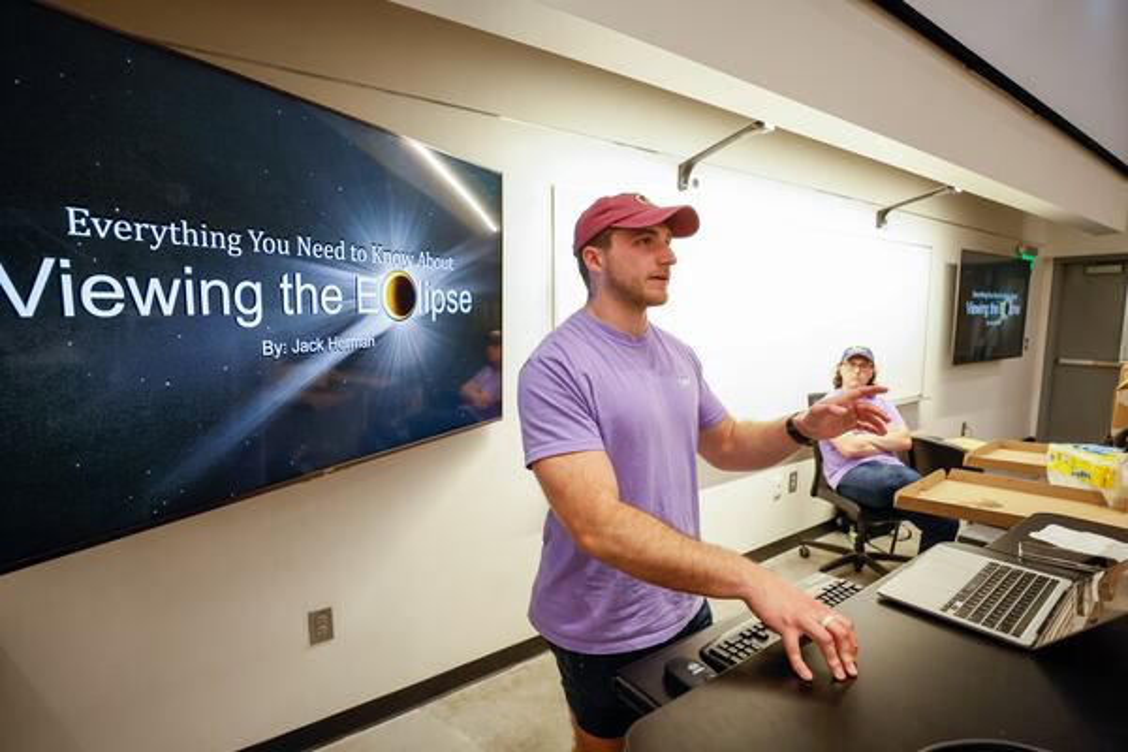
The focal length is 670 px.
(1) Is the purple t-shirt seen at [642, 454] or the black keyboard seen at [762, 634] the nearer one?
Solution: black keyboard
